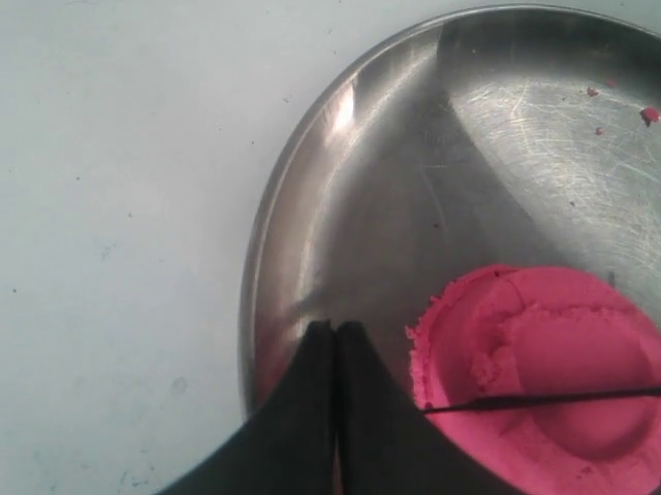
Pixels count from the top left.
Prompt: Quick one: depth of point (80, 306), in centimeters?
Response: About 13.9cm.

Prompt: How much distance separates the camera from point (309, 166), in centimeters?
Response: About 16.4cm.

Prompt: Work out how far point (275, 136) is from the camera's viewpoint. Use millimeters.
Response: About 171mm.

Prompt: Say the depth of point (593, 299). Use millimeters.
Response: About 149mm.

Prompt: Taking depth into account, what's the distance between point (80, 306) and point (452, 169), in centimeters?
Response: About 12.8cm.

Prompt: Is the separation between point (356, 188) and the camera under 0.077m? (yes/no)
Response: No.

